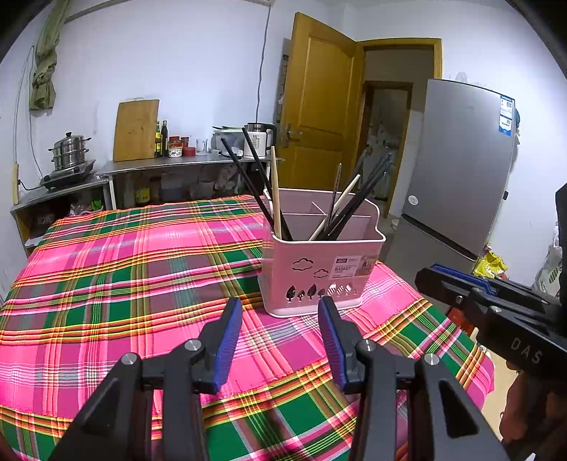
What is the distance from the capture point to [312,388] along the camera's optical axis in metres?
0.180

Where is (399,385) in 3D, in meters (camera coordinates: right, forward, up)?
(0.045, 0.060, -0.057)

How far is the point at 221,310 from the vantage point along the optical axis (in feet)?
0.862

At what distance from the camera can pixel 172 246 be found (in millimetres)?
369

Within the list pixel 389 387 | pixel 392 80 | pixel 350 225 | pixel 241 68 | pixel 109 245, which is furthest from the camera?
pixel 392 80

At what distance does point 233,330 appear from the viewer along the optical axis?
9.3 cm

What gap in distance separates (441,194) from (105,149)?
204.1 centimetres

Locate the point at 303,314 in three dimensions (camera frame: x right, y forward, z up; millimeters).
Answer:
(27, 276, -109)

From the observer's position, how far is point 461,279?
0.109 meters

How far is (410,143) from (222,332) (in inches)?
119.87

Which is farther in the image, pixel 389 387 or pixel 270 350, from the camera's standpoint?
pixel 270 350

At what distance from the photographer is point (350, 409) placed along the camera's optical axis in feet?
0.513

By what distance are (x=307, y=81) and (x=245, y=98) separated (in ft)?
1.671

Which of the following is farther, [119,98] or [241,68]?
[241,68]

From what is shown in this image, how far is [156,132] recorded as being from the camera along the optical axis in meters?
1.259

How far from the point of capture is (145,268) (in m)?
0.302

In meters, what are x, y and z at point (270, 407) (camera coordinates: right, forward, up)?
(-0.011, 0.157, -0.162)

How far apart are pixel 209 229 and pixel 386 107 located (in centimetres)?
358.3

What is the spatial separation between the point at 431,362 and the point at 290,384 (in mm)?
168

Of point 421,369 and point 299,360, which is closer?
point 421,369

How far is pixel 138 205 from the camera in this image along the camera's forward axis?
4.262 feet

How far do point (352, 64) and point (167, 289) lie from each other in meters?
2.134

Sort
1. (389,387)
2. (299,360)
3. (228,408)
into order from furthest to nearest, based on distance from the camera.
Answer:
1. (299,360)
2. (228,408)
3. (389,387)
